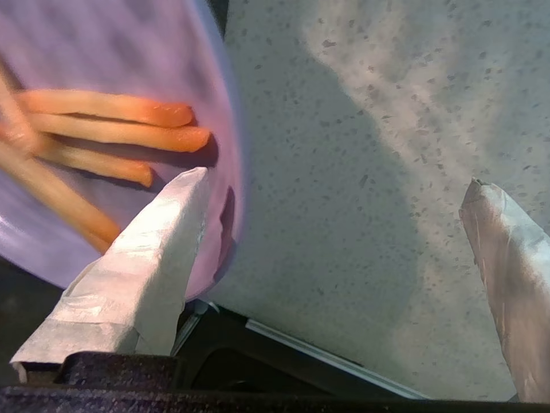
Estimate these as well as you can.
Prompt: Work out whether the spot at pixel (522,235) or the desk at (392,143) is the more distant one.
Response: the desk at (392,143)

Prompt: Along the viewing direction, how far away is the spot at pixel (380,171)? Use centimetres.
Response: approximately 19.7 centimetres

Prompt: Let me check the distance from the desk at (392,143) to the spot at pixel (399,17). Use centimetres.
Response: approximately 5.9 centimetres

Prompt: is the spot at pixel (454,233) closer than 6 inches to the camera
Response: no

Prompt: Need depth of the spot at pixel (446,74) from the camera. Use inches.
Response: approximately 6.3 inches

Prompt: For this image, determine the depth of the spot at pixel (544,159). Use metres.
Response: approximately 0.160 metres

